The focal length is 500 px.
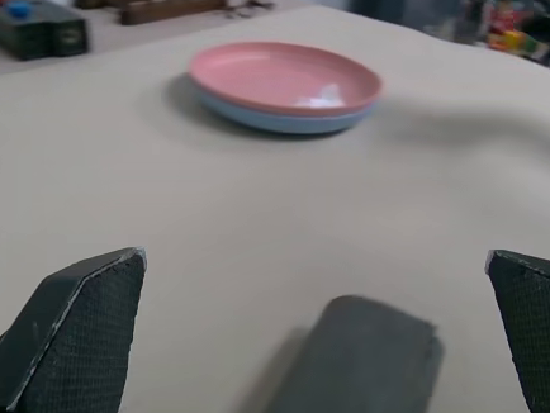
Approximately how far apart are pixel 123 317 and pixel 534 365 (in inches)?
2.87

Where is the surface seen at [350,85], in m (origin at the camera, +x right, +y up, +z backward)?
(0.079, 0.127, -0.524)

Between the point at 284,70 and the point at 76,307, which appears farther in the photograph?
the point at 284,70

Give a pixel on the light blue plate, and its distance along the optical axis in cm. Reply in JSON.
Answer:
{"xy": [283, 120], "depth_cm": 42.0}

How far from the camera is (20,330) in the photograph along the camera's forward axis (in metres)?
0.066

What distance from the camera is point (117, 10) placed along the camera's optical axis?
0.734 m

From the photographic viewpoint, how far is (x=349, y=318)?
241 millimetres

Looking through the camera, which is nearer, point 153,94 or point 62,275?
point 62,275

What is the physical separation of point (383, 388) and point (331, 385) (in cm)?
2.2

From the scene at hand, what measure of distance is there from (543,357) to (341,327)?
158 mm

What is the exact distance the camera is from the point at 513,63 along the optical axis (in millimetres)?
705

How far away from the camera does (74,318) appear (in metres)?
0.070

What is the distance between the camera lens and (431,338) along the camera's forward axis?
228mm

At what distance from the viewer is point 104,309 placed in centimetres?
8.1

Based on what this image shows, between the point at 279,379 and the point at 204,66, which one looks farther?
the point at 204,66

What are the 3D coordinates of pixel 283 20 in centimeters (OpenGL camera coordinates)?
(1.3, 29.0, -78.0)

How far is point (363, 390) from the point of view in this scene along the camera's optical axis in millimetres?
208

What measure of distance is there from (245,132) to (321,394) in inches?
10.96
